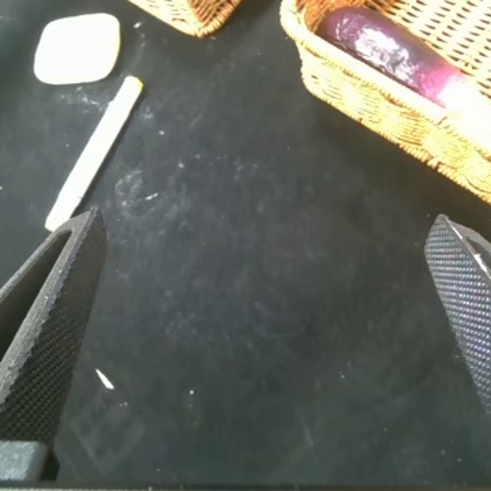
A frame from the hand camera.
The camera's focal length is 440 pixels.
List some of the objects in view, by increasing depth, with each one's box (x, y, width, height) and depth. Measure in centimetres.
1. purple eggplant: [318, 7, 151, 101]; 28.1 cm
2. white stick: [45, 76, 98, 156]; 39.7 cm
3. white rounded square object: [34, 14, 86, 71]; 42.3 cm

